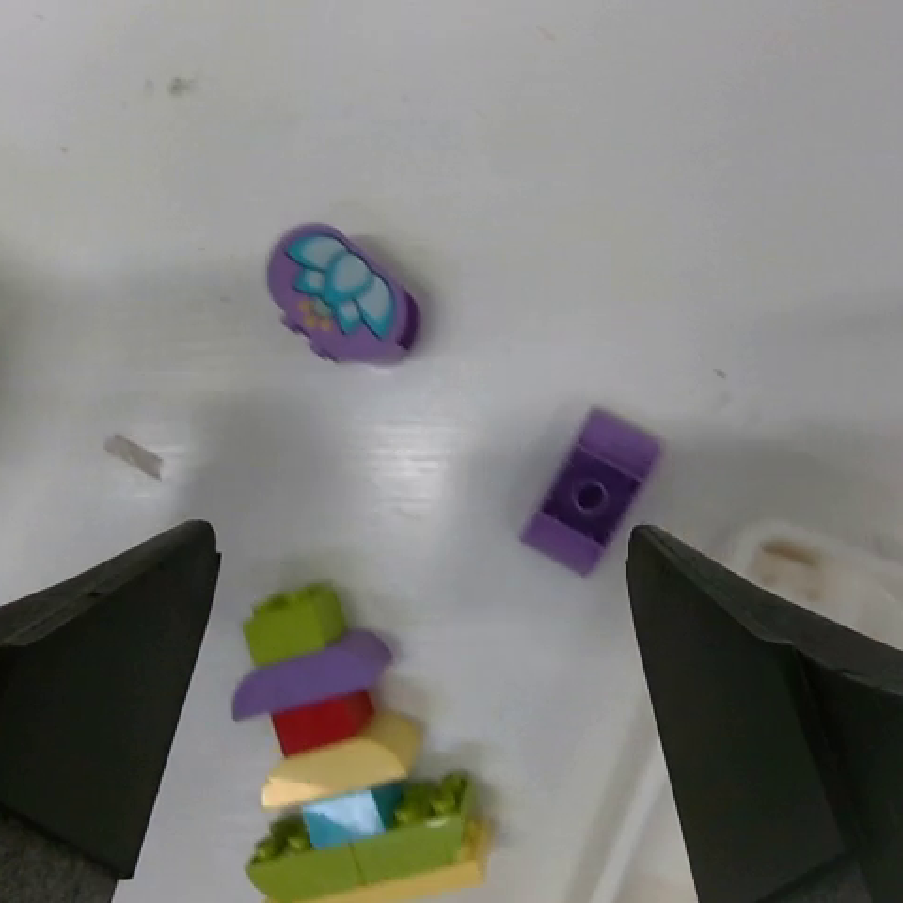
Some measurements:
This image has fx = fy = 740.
Suppose another picture is butted against this photo's right edge. Is the purple brick @ (591, 491) nearer that shared border than the opposite edge? Answer in JSON.
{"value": "yes"}
I want to add a text label beside the purple brick @ (591, 491) on its side facing the gripper. Should it go to the left or right of the purple brick @ (591, 491)? Answer in JSON.
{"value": "left"}
